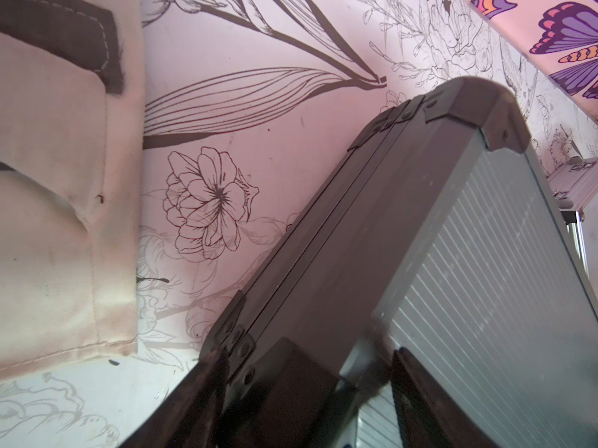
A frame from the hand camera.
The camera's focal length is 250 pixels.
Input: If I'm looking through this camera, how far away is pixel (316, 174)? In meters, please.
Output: about 0.187 m
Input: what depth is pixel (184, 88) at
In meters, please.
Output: about 0.148 m
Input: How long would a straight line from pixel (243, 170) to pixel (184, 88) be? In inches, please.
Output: about 2.1 in
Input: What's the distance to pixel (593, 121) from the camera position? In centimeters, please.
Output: about 43.9 cm
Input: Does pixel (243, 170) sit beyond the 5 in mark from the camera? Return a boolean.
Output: true
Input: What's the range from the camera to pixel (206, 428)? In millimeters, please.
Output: about 63 mm
